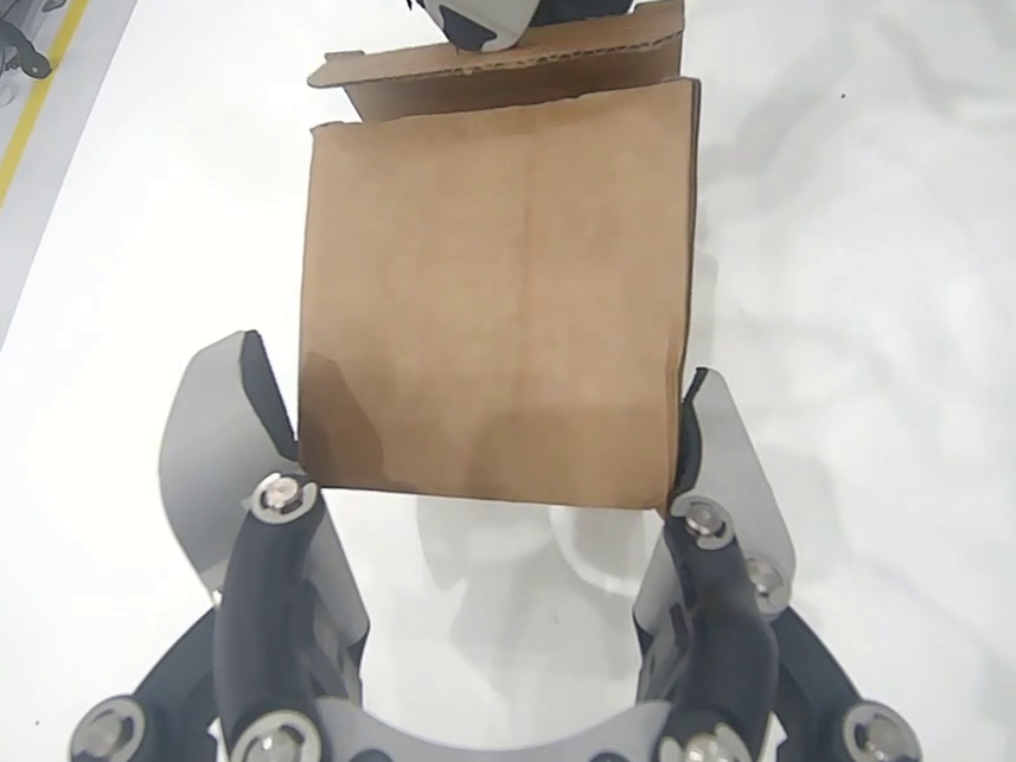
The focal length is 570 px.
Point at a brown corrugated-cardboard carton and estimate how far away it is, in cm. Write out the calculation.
Location: (493, 303)
Endpoints: (488, 497), (505, 52)
Span in pixels = sqrt((505 - 488)**2 + (497 - 52)**2) = 445 px
Real span ~ 8.6 cm
Distance = focal length * real span / span in pixels = 570 * 8.6 / 445 = 11.0 cm
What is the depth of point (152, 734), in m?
0.071
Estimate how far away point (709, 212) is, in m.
0.189
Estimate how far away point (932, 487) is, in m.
0.149
